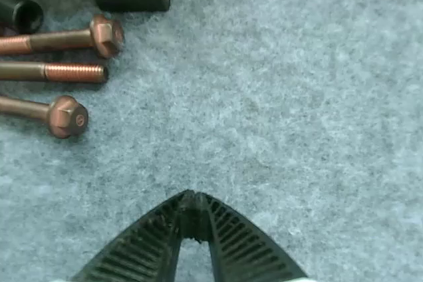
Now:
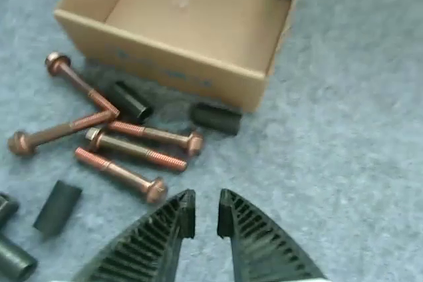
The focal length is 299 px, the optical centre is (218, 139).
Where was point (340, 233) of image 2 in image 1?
[346, 101]
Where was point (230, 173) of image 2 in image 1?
[170, 66]
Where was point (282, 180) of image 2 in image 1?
[247, 54]
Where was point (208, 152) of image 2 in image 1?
[133, 46]
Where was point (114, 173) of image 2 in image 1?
[3, 109]
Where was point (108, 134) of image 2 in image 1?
out of view
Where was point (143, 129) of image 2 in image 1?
[29, 37]
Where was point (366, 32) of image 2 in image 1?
out of view
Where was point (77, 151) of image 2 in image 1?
out of view
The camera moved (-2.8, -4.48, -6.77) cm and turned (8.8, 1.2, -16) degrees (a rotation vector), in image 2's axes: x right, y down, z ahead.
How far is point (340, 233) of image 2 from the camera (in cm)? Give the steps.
Same point in image 1: (346, 101)
Lens distortion: small
Corrected for the turn = (346, 101) rotated by (-8.8, -1.2, 16) degrees = (338, 182)
Parallax in y = 182 - 233 = -51 px
Pixels from centre = 182 - 139 = 43 px
Depth = (focal length * move down - pixels from centre * move ahead) / parallax = (299 * (-4.48) - 43 * (-6.77)) / (-51) = (-1339.52 - (-291.11)) / (-51) = -1048.41 / (-51) = 20.6 cm
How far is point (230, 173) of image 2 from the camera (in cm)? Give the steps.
Same point in image 1: (170, 66)
Lens distortion: small
Corrected for the turn = (170, 66) rotated by (-8.8, -1.2, 16) degrees = (180, 102)
Parallax in y = 102 - 173 = -71 px
Pixels from centre = 102 - 139 = -37 px
Depth = (focal length * move down - pixels from centre * move ahead) / parallax = (299 * (-4.48) - (-37) * (-6.77)) / (-71) = (-1339.52 - 250.49) / (-71) = -1590.01 / (-71) = 22.4 cm
